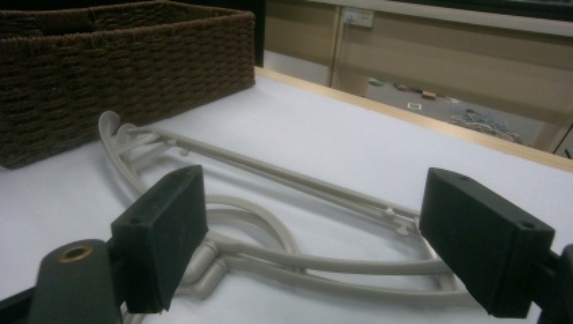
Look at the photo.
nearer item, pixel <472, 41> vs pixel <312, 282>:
Pixel <312, 282>.
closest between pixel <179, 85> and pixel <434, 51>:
Pixel <179, 85>.
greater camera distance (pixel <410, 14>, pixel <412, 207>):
Pixel <410, 14>.
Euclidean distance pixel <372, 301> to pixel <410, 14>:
1.60 m.
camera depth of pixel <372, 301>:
0.21 m.
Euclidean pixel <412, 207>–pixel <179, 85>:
0.35 m.
